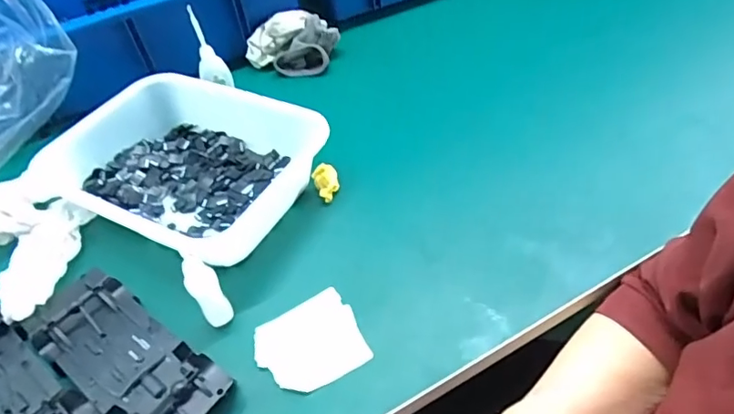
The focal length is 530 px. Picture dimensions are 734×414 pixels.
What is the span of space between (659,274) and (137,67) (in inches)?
22.73

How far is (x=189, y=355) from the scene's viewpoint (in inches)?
15.33

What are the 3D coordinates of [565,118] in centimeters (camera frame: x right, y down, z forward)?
(38.3, -17.1, 102.5)

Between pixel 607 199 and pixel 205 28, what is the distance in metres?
0.851

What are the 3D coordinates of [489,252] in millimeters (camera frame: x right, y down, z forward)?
(104, 38, 454)

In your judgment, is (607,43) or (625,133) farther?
(625,133)

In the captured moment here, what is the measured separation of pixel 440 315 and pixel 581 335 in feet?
0.359

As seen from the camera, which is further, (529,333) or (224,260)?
(224,260)

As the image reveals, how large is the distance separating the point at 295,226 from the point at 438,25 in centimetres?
48.2

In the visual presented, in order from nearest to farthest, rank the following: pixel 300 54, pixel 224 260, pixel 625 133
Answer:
pixel 224 260
pixel 300 54
pixel 625 133

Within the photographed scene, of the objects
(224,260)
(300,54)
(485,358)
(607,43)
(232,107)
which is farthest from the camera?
(607,43)

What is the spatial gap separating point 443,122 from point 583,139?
10.69 inches

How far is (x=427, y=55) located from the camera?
88.7 cm

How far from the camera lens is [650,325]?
392 mm

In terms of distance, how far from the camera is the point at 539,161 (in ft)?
3.589

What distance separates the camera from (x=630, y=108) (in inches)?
39.55

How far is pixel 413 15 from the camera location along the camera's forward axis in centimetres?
76.6

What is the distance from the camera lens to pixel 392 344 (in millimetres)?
404

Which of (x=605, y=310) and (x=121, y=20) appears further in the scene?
(x=121, y=20)

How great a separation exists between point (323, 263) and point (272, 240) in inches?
2.19

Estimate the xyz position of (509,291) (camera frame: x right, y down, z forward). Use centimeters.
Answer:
(11.3, 6.7, 42.2)

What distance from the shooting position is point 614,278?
0.420m

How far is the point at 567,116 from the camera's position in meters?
1.025
